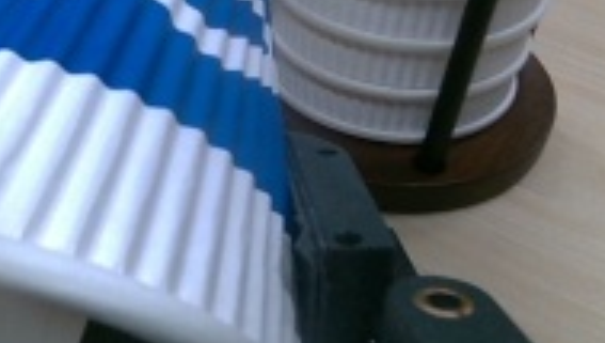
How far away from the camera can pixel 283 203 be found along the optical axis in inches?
3.38

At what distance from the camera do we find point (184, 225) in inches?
2.61

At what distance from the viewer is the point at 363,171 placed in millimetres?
192

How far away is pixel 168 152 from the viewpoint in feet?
0.229

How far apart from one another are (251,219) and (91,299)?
0.078ft

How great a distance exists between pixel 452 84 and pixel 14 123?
130 mm

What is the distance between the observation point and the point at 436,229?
195 millimetres

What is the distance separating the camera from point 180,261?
0.064 m

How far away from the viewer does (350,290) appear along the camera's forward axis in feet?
0.254

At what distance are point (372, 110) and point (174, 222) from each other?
0.133 m

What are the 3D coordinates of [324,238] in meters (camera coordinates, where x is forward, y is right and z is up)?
(0.078, 0.002, -0.007)

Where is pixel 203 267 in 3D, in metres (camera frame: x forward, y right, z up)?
(0.065, -0.009, -0.009)

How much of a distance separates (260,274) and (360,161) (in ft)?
0.408

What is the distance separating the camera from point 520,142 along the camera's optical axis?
0.684ft

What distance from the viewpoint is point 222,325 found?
0.209 feet

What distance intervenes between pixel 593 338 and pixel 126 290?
14.5 cm

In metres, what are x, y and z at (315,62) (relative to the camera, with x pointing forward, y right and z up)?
(0.192, 0.003, 0.030)
